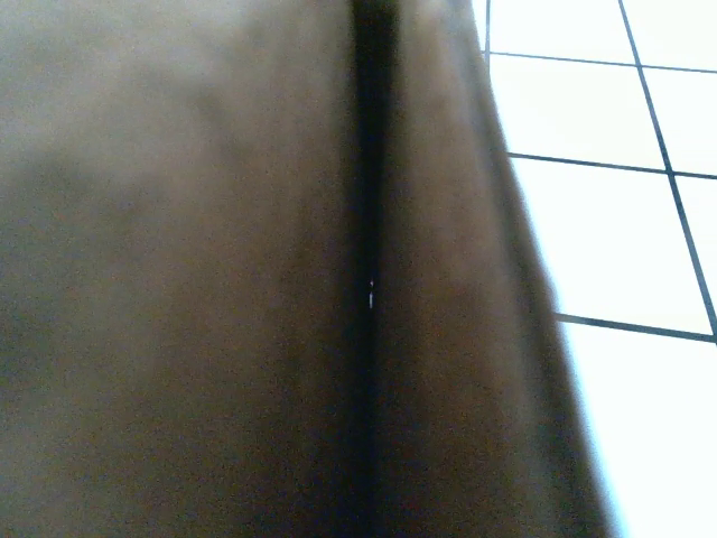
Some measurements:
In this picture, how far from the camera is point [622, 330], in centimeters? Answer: Roughly 19.0 cm.
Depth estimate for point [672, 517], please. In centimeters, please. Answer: Roughly 15.1 cm.
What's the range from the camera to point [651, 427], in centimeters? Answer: Roughly 16.7 cm.
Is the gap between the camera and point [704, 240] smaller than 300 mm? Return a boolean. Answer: True
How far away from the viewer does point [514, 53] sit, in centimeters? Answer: Roughly 30.2 cm.
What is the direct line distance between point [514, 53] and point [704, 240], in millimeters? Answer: Roughly 173 mm.
